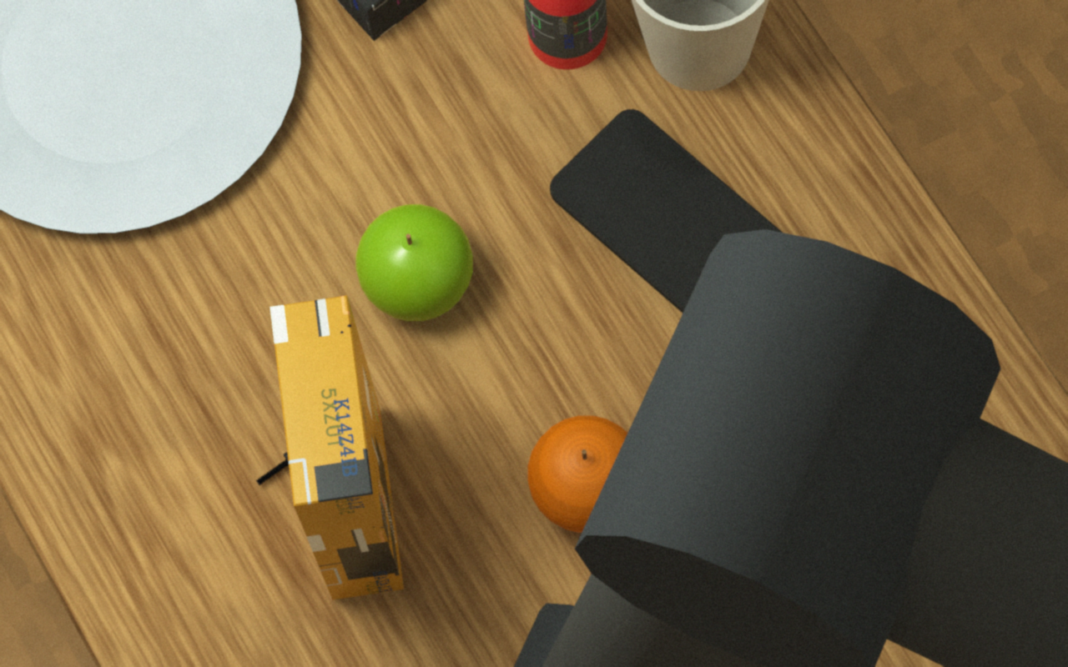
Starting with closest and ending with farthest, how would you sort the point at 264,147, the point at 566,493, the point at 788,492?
the point at 788,492 → the point at 566,493 → the point at 264,147

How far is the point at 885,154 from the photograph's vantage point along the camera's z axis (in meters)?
1.735

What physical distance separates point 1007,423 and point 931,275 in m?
0.094

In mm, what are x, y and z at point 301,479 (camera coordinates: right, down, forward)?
(-112, 71, 1503)

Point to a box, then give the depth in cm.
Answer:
(336,447), 150.7 cm

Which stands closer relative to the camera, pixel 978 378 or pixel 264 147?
pixel 978 378

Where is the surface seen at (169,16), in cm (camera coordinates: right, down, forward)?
(-20.8, -18.2, 178.1)

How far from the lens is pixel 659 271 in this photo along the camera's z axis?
5.606 feet

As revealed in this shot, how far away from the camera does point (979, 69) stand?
261.6 cm

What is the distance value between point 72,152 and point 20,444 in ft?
0.566

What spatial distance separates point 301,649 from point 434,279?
209 mm

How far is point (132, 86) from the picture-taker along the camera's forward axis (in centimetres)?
176.7

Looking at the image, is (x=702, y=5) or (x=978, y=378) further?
(x=702, y=5)

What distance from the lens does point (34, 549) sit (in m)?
1.680

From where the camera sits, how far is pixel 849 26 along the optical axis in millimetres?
2635

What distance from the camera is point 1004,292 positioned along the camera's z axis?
2.547 m

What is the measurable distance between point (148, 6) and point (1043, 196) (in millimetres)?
1021

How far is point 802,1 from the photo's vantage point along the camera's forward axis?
8.678ft
